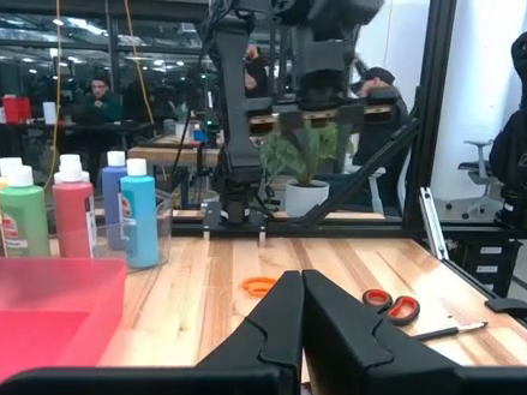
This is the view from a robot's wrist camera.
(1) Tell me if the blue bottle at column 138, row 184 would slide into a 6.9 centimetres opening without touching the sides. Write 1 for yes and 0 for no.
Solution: 1
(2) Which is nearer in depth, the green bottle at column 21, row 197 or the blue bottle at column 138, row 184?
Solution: The green bottle
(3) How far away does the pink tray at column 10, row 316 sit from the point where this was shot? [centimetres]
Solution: 47.2 centimetres
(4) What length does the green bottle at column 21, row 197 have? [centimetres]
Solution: 11.5 centimetres
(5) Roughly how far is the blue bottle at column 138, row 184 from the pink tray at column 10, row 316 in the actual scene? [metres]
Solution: 0.237 metres
